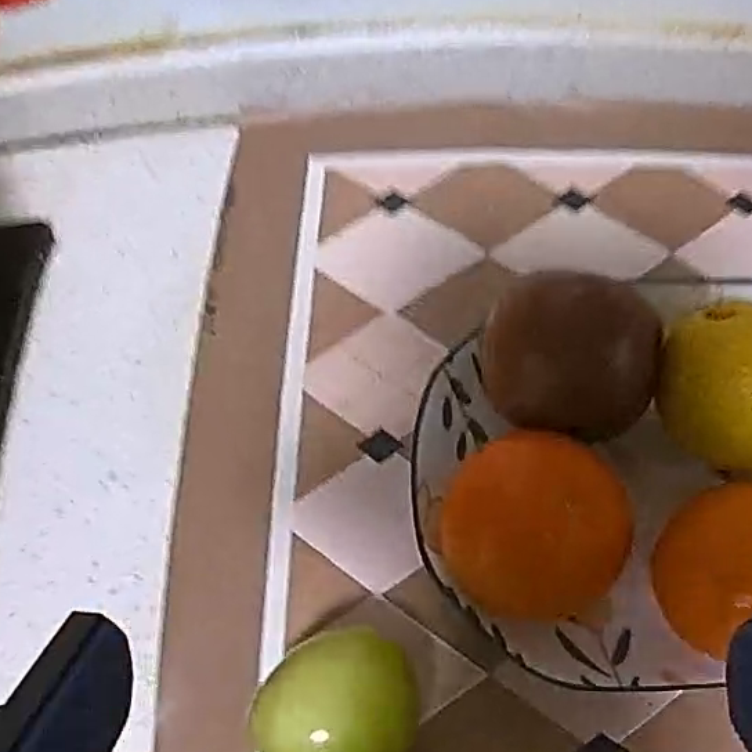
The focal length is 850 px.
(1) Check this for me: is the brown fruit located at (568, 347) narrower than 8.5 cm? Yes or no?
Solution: yes
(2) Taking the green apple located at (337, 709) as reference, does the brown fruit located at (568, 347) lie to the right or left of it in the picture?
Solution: right
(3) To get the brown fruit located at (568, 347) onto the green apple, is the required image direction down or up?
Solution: down
